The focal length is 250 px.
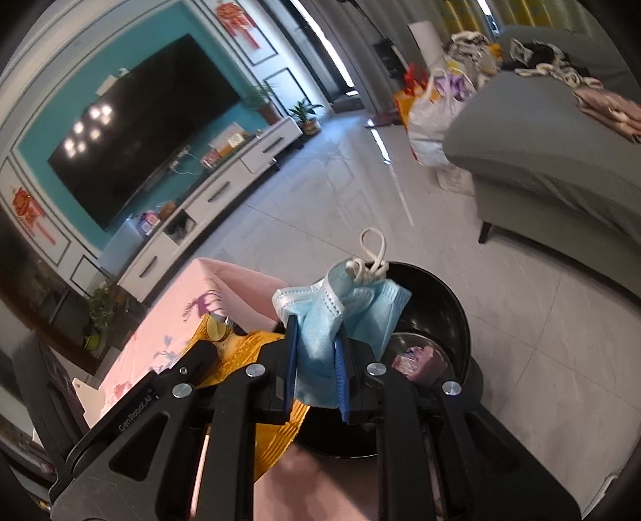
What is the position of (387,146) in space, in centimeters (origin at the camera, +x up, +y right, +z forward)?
(69.0, 42.5, 135.0)

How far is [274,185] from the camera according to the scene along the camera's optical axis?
1.816m

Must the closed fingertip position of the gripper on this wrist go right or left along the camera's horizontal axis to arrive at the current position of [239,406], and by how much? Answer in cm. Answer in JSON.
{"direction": "left", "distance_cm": 2.3}

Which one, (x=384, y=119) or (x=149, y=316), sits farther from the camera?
(x=384, y=119)

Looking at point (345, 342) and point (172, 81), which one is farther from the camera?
point (172, 81)

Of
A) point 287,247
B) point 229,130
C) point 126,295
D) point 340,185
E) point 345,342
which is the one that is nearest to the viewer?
point 345,342

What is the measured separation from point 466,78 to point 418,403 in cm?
102.3

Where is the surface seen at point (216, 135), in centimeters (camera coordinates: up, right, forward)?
(108.8, -88.1, 182.3)

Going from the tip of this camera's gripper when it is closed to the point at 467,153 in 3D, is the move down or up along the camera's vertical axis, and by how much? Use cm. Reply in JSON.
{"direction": "up", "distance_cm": 26.3}

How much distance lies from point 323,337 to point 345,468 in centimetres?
16.4

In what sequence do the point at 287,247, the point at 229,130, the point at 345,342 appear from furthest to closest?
the point at 229,130, the point at 287,247, the point at 345,342

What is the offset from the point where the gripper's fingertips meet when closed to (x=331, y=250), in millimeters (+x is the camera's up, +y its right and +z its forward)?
(75, 53, 869)

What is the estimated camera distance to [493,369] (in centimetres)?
42.7

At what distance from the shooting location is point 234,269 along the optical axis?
68.8cm

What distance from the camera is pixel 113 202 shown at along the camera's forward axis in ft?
4.801

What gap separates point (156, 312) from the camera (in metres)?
0.537

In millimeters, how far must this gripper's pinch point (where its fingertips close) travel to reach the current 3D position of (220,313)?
307

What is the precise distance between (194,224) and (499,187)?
1933 millimetres

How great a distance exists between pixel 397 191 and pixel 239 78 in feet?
6.106

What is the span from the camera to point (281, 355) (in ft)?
0.283

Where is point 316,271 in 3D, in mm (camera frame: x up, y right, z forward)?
(-45, -4, 958)

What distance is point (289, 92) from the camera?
203.5 cm

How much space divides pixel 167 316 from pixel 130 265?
1.510 metres

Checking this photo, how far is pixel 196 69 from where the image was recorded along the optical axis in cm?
144.8

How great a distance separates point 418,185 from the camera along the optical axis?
0.977m

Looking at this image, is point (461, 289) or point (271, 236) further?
point (271, 236)

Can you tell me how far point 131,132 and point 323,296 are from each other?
2.212 metres
